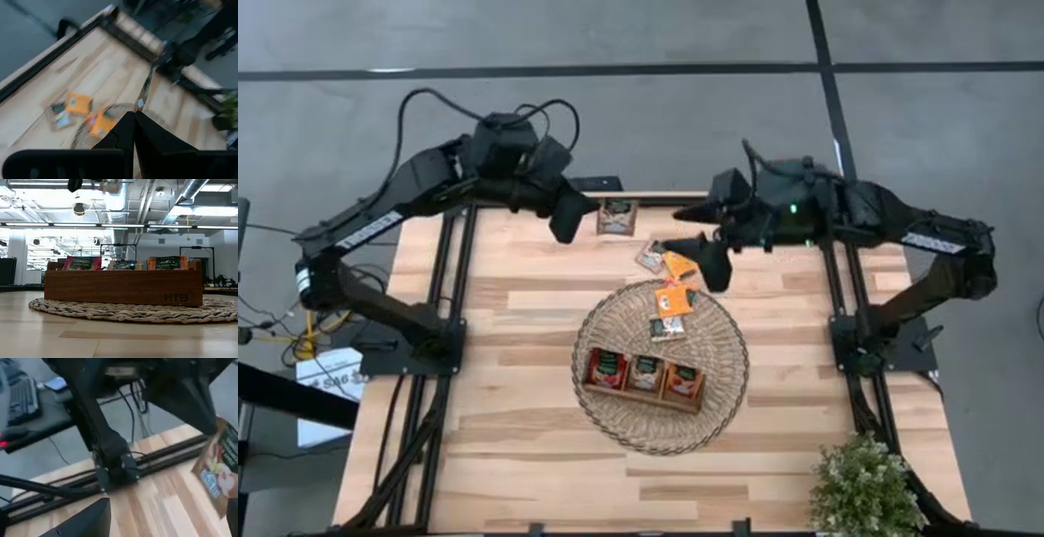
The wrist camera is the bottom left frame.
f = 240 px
Along the direction of approach, how far does the dark label at column 236, row 451 lie ahead of the tips? Use a full sentence.
Answer:
The fingertips would draw level with the dark label at column 236, row 451 after a forward move of 108 mm.
Looking at the image, is the dark label at column 236, row 451 situated on the gripper's left or right? Use a full sentence.
Answer:
To reach the dark label at column 236, row 451, the hand has to go right.
